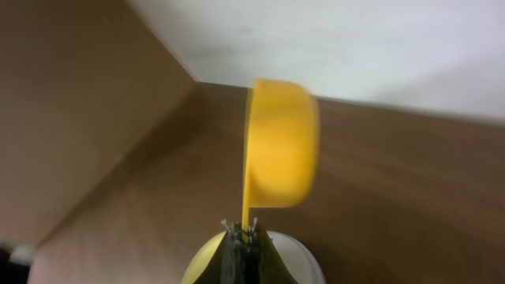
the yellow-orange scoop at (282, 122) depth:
103 millimeters.
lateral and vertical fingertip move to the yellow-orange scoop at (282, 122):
13 millimeters to the right, 35 millimeters up.
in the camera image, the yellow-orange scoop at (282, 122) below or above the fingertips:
Above.
